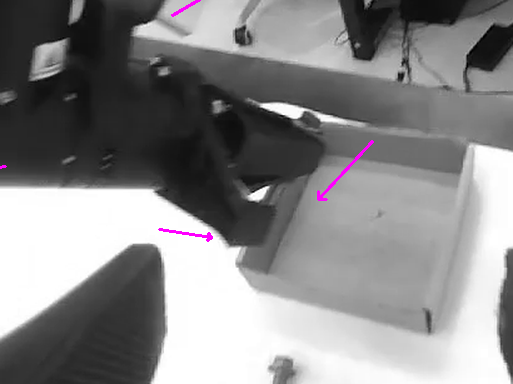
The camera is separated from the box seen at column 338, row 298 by 44.8 cm.
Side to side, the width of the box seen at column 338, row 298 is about 15.9 cm.
